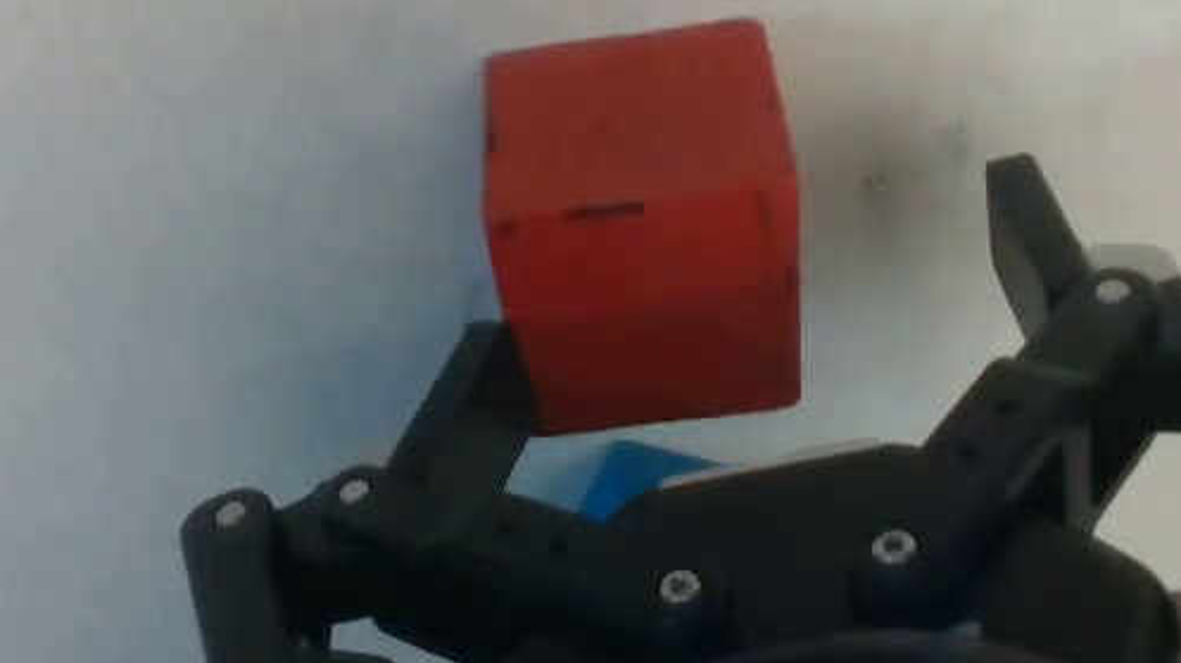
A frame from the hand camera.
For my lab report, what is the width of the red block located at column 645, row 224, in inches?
1.8 inches.

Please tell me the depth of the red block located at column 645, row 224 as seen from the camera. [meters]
0.213 meters.

